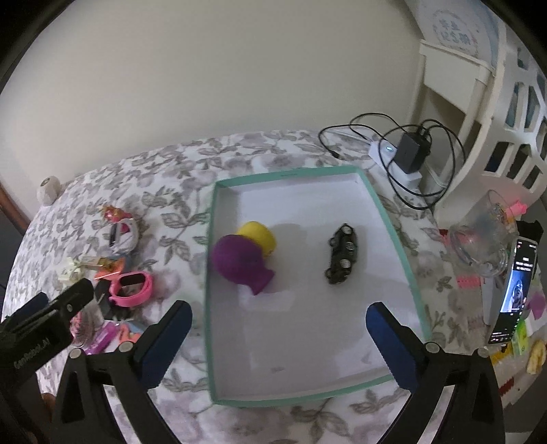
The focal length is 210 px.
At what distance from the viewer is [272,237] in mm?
228

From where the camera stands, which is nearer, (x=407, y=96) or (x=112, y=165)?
(x=407, y=96)

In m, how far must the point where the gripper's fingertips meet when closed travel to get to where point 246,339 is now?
0.106

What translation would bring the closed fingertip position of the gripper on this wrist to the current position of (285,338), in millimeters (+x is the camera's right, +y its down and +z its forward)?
(8, 65, 73)

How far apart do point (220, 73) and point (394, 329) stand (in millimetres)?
510

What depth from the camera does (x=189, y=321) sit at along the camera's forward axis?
102 millimetres

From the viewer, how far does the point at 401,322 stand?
196 millimetres

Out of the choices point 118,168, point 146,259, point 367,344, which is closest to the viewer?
point 367,344

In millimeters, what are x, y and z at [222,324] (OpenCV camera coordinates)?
(-60, 92, 213)

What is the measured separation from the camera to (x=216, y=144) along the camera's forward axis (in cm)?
41.3

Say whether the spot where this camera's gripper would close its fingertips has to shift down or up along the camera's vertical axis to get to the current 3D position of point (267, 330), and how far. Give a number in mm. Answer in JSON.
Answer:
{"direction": "down", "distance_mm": 58}

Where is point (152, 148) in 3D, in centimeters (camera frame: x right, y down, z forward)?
(-34.3, -25.5, 46.3)

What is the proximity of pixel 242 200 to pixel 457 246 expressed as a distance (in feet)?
1.152

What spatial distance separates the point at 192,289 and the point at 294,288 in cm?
12.4

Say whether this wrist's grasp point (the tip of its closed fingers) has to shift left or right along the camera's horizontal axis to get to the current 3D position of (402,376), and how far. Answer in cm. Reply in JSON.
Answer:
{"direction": "right", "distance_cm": 5.0}

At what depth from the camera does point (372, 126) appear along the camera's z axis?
438 mm

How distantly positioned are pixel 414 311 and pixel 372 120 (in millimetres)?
457

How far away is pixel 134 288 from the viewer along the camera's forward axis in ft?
0.795

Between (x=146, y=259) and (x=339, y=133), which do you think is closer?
(x=146, y=259)

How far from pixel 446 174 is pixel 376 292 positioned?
28.9 centimetres

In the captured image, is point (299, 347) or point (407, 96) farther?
point (407, 96)

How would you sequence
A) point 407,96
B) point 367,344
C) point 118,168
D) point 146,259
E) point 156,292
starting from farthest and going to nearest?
point 118,168 > point 407,96 > point 146,259 > point 156,292 > point 367,344

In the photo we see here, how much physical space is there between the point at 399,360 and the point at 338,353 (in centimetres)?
13.9

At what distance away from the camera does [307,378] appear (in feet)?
0.581

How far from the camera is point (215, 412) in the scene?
0.160m

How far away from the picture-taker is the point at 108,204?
346mm

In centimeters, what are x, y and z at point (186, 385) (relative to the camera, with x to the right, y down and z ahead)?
(-10.0, 16.0, 17.5)
